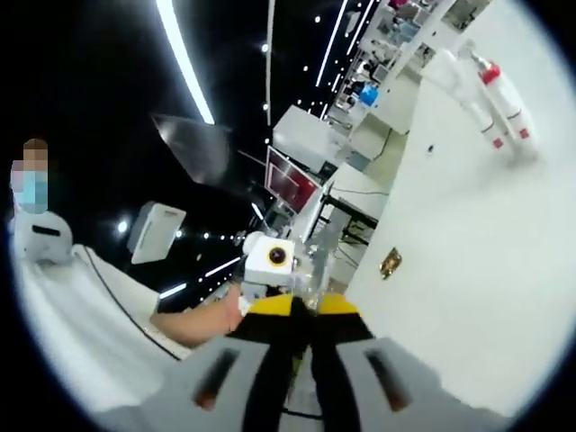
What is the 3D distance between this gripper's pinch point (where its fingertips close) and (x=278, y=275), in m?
0.104

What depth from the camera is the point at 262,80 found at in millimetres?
3029

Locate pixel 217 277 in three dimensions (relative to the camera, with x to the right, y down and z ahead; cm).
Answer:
(-268.4, 216.5, 543.1)

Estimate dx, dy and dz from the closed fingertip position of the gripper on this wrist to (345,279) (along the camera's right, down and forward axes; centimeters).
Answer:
(49.0, 70.9, 184.0)

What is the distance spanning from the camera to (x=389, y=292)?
31.4cm

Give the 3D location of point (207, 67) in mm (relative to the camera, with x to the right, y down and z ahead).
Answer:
(-1234, -1916, 1733)

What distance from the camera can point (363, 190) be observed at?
209.0cm

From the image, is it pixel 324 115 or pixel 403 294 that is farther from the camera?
pixel 324 115

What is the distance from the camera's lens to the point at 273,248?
231 mm

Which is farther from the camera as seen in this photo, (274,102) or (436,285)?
(274,102)

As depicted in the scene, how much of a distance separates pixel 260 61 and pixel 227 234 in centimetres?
463.9

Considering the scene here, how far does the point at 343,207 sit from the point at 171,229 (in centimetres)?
272.0

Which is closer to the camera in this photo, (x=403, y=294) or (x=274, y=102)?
(x=403, y=294)

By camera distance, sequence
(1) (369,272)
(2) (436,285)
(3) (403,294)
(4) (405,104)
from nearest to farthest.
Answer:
1. (2) (436,285)
2. (3) (403,294)
3. (1) (369,272)
4. (4) (405,104)

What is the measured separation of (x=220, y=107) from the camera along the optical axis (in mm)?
2626

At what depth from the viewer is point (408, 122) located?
2.440 metres

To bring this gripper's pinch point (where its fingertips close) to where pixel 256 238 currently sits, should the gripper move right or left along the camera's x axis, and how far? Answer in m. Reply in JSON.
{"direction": "left", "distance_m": 0.072}

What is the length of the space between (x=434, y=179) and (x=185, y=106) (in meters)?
2.679

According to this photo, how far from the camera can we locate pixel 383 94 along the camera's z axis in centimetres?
225.2

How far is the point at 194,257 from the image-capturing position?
4206 millimetres

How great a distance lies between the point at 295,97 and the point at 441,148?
5422 mm

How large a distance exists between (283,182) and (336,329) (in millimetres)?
726

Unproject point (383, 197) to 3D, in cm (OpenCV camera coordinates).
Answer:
(102.9, -16.5, 216.1)

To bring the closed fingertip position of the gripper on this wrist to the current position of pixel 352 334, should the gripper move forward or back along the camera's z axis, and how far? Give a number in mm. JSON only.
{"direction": "back", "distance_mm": 62}

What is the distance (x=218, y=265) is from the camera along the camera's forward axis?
545.8 cm

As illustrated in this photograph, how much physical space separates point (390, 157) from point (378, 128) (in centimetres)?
96.4

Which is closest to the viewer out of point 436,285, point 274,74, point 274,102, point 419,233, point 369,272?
point 436,285
